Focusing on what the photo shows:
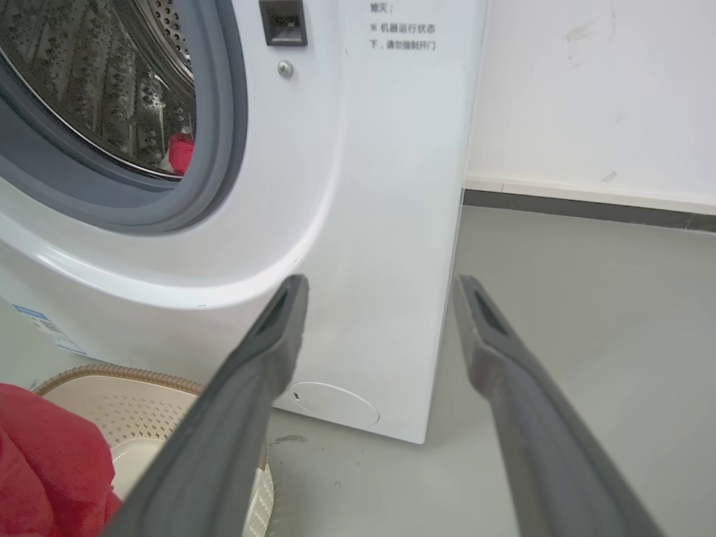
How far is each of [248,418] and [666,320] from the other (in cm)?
77.1

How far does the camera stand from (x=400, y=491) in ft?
1.501

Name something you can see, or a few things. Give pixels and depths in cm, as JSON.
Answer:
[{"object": "dark baseboard", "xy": [615, 210], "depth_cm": 77.8}]

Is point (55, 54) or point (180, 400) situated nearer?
point (180, 400)

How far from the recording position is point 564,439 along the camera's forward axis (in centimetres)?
6.2

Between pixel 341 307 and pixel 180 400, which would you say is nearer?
pixel 341 307

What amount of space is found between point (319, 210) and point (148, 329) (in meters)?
0.322

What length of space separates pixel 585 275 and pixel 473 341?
733 millimetres

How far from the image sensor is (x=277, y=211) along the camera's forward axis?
282 mm

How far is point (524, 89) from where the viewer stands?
0.688 metres

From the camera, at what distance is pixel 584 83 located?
0.647 m

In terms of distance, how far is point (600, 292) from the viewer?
659 millimetres

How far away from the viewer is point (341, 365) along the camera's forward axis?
37.7cm

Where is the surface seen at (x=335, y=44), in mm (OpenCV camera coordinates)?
(-11, -110, 177)

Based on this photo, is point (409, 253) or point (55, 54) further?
point (55, 54)

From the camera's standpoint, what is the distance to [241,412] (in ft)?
0.231

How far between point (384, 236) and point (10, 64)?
43.9cm

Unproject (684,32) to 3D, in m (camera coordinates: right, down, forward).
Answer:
(0.537, -0.389, 0.546)
